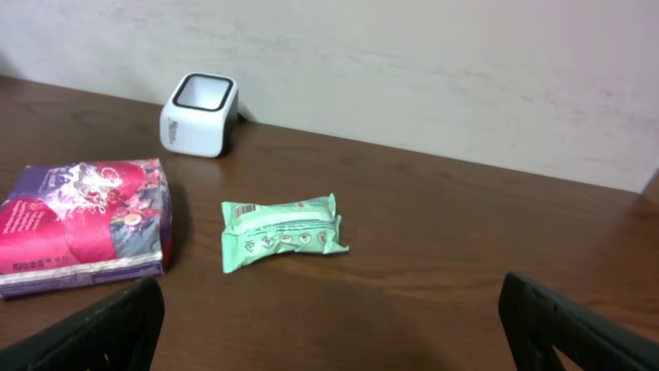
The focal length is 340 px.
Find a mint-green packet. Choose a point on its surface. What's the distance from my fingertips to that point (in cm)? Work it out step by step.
Where the fingertips would meet: pixel (325, 307), depth ≈ 9.5 cm
Mint-green packet: pixel (271, 230), depth ≈ 32.1 cm
Ahead = object depth − fingertip depth = 32.1 − 9.5 = 22.6 cm
Right of the fingertips ≈ -5.3 cm
Down from the fingertips ≈ 0.9 cm
Total distance = √(ahead² + right² + down²) = √(22.6² + (-5.3)² + 0.9²) = 23.2 cm
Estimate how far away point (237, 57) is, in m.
0.562
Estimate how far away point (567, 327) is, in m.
0.069
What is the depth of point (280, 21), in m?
0.529
